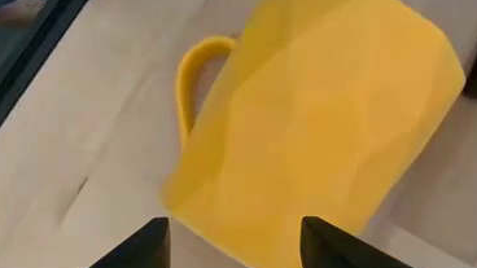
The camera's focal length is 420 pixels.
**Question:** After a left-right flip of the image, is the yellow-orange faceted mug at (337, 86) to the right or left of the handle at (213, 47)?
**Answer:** left

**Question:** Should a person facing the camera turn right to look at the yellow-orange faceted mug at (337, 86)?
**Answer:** no

